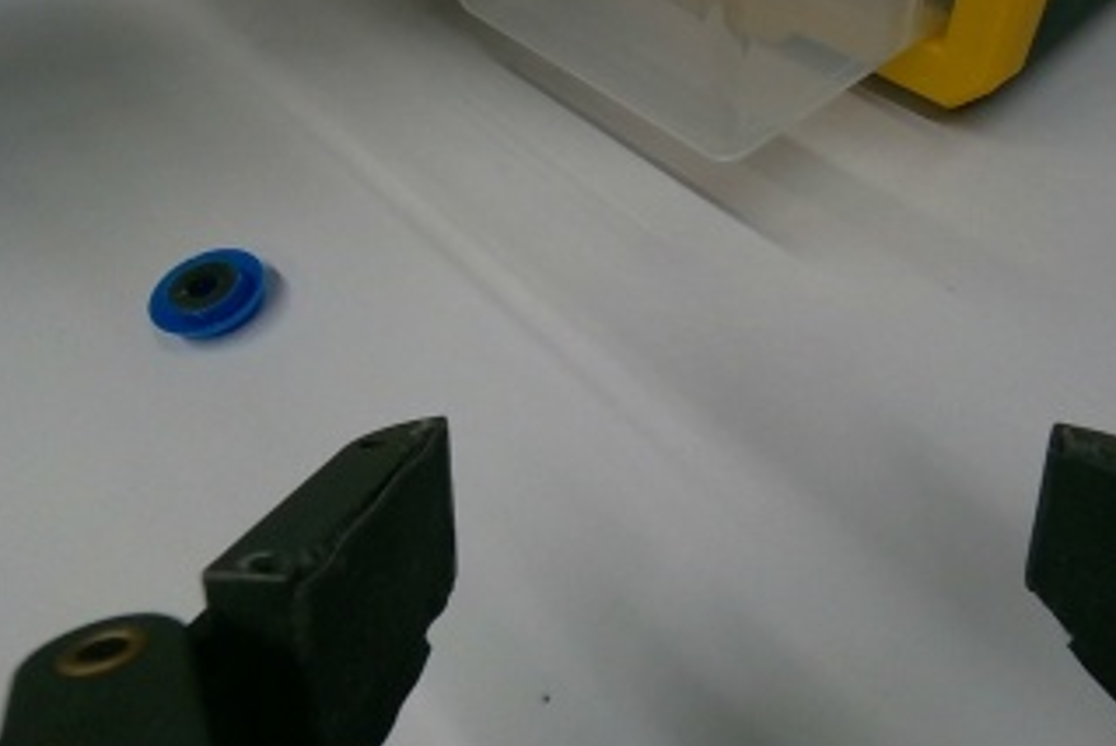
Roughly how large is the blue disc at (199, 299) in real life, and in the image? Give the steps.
Real span ≈ 3.0 cm
Opposite edges: (154, 322), (264, 267)
Span in the image = √((264 - 154)² + (322 - 267)²) = 123 px
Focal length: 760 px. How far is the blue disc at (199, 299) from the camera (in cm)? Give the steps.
Depth = focal length × real span / span in the image = 760 × 3.0 / 123 = 18.5 cm
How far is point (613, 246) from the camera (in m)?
0.205
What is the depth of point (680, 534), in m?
0.158
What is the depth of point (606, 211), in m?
0.212
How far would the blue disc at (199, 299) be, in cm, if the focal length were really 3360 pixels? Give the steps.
Depth = focal length × real span / span in the image = 3360 × 3.0 / 123 = 82.0 cm
